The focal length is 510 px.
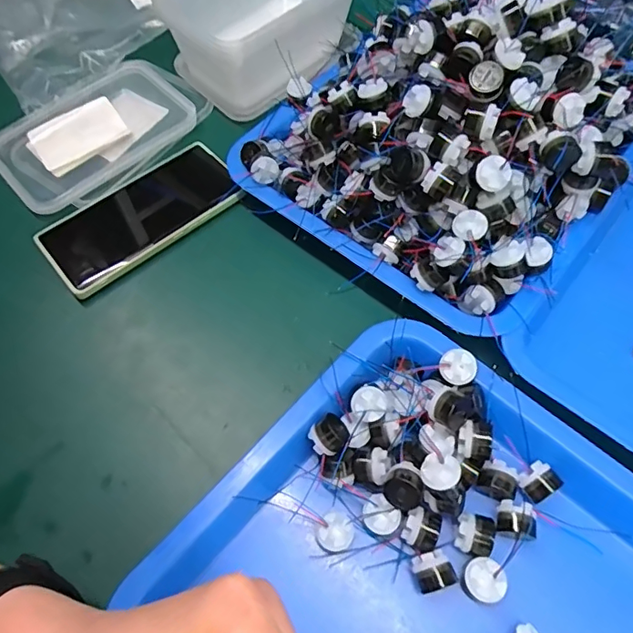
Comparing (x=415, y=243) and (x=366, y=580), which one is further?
(x=415, y=243)

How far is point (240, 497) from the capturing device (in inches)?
11.54

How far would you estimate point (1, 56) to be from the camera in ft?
1.532

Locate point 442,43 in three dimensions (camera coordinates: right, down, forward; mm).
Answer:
(87, -191, 356)

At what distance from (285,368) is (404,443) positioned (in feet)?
0.316

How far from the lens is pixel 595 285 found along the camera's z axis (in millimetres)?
386

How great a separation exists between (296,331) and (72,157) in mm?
249

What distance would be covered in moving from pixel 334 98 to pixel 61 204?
234mm

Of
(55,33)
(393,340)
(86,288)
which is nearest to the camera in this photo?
(393,340)

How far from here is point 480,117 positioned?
315 millimetres

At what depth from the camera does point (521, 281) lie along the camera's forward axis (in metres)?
0.353

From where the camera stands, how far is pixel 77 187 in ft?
1.351

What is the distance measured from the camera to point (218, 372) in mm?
362

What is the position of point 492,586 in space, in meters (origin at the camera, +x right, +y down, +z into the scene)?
(0.094, 0.144, 0.282)

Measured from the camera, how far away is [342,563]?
0.980 feet

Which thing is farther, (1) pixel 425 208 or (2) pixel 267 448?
(1) pixel 425 208

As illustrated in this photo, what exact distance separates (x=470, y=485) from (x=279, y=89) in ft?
1.190

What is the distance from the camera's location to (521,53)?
1.096 feet

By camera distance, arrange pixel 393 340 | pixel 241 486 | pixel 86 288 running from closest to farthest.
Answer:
pixel 241 486, pixel 393 340, pixel 86 288

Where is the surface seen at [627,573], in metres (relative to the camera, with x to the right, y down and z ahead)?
(0.173, 0.143, 0.297)

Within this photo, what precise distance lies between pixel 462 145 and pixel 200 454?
0.851 feet

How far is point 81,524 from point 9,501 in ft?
0.163

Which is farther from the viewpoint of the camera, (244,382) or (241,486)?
(244,382)
